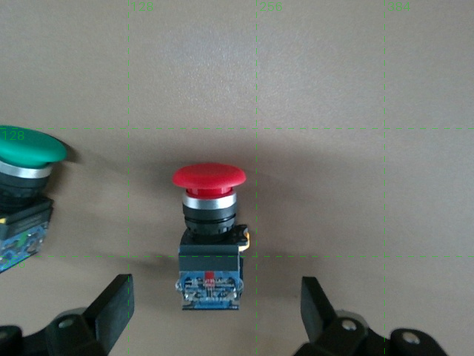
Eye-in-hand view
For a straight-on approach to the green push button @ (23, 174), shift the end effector 10 centimetres left and 6 centimetres up.
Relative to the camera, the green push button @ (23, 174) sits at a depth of 15 centimetres.
